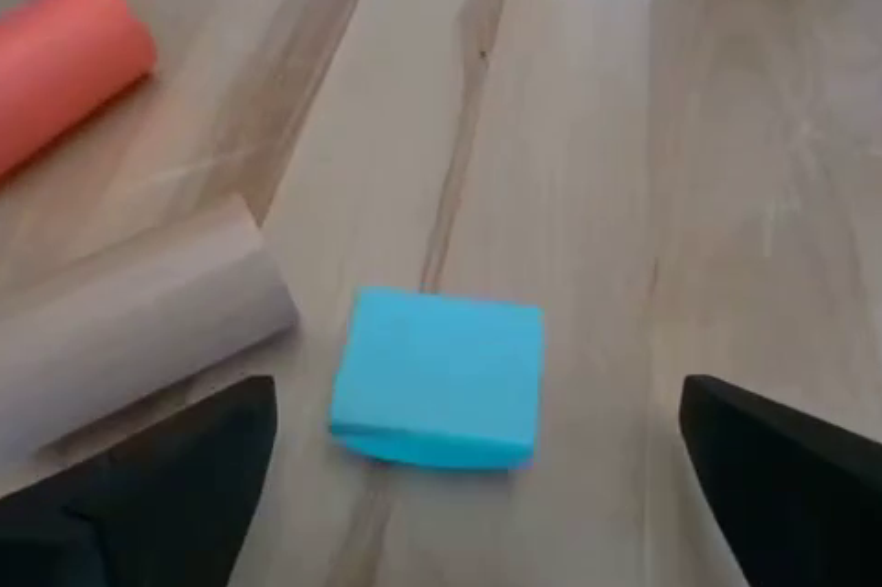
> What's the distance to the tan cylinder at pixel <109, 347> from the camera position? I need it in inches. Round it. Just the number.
4
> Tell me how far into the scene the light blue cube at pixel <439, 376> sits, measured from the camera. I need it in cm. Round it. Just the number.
11
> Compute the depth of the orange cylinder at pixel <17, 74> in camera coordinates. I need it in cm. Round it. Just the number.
15
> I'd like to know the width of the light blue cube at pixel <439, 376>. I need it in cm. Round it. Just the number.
4
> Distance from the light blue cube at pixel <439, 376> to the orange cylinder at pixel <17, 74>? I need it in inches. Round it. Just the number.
5
